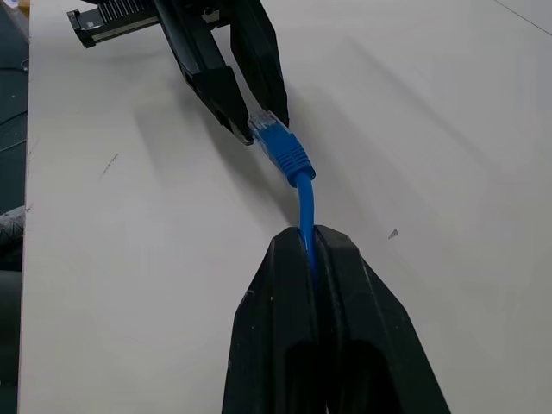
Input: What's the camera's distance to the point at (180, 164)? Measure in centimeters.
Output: 19.7 cm.
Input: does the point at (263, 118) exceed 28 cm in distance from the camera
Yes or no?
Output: No.
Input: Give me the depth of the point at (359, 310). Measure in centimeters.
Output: 6.3 cm.
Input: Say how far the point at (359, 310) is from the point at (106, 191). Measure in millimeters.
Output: 167 mm.
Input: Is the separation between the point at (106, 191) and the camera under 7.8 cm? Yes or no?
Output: No.
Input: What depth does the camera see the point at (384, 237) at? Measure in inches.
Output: 6.7 in.
